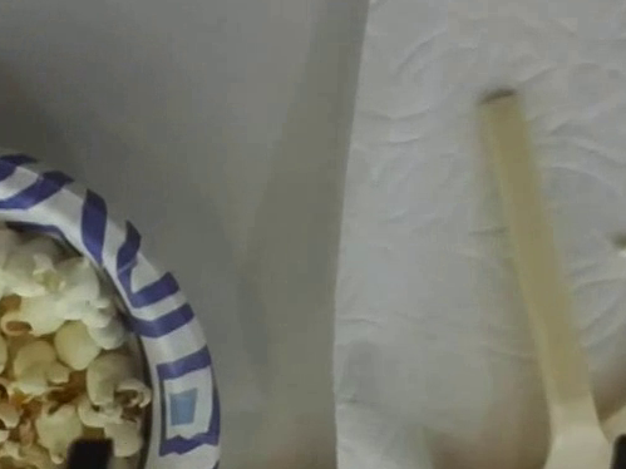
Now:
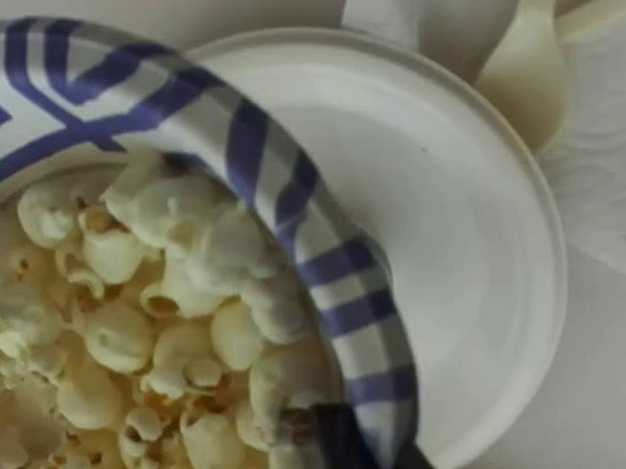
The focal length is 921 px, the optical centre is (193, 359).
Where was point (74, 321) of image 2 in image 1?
moved
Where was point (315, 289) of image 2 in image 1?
moved
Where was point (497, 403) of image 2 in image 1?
out of view
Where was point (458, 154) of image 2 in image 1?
out of view
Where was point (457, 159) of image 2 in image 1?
out of view
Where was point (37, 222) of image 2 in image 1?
moved
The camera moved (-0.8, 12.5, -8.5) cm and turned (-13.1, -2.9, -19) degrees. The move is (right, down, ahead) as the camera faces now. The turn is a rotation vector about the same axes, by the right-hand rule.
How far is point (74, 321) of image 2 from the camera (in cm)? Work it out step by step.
Match in image 1: it moved, so can't triangulate
Depth ≈ 20.5 cm
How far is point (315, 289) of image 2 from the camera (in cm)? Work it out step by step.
Match in image 1: it moved, so can't triangulate
Depth ≈ 15.0 cm
